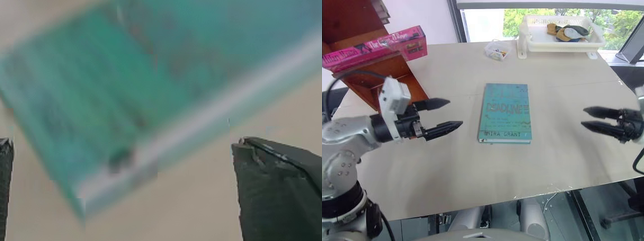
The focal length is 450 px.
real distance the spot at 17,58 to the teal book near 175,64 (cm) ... 14
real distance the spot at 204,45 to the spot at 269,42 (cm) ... 4
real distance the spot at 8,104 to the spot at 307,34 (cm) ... 21
